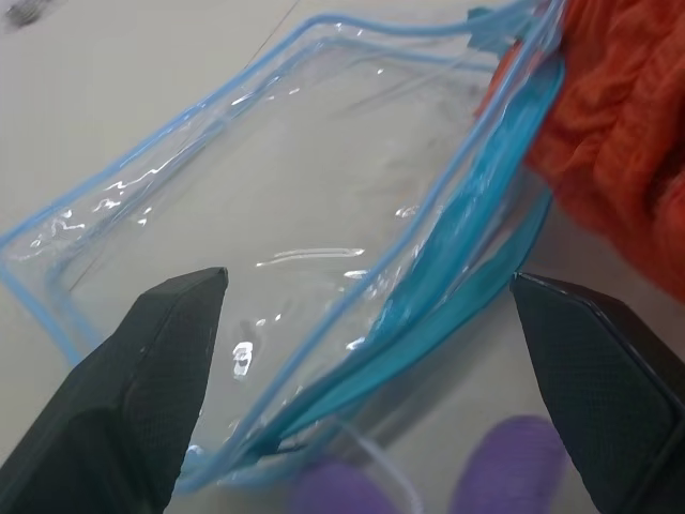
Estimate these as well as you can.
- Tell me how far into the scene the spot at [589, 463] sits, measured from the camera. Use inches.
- 2.8 inches.
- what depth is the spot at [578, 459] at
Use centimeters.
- 7.3 centimeters.
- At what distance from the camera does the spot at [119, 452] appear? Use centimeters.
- 5.9 centimeters.
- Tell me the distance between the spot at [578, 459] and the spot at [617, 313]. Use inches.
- 1.1 inches.
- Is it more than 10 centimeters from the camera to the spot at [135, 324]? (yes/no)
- No.
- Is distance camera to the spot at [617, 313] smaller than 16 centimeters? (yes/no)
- Yes.
